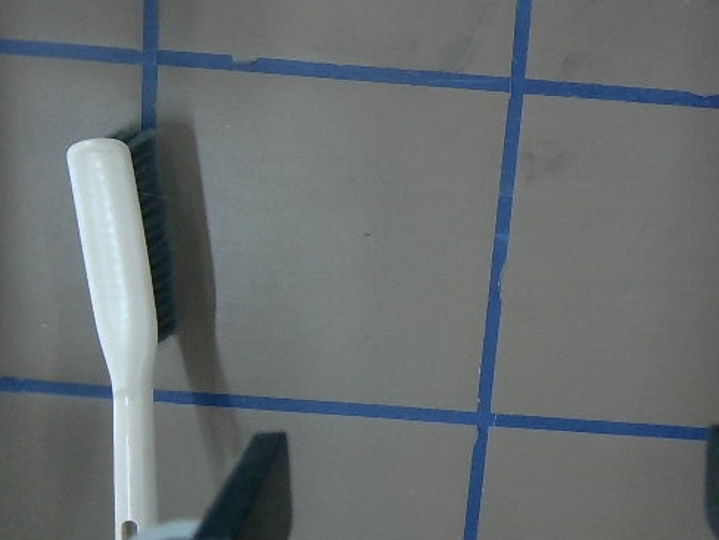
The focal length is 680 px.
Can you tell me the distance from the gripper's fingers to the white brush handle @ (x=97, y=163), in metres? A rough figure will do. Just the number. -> 0.34
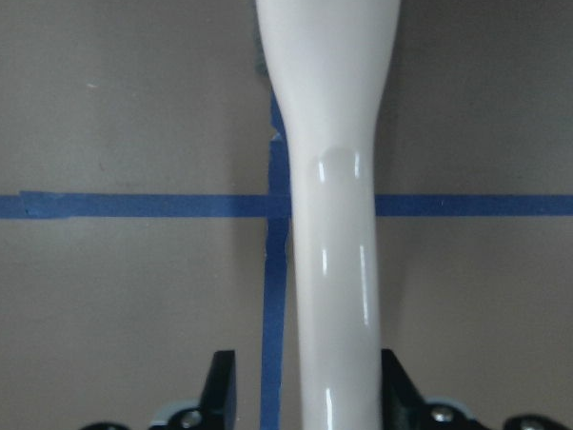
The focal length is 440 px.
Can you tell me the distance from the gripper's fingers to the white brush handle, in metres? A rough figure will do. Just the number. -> 0.12
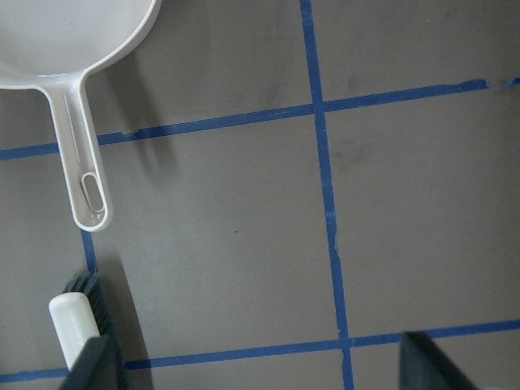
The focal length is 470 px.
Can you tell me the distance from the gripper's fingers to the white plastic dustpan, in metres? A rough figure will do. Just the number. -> 0.41
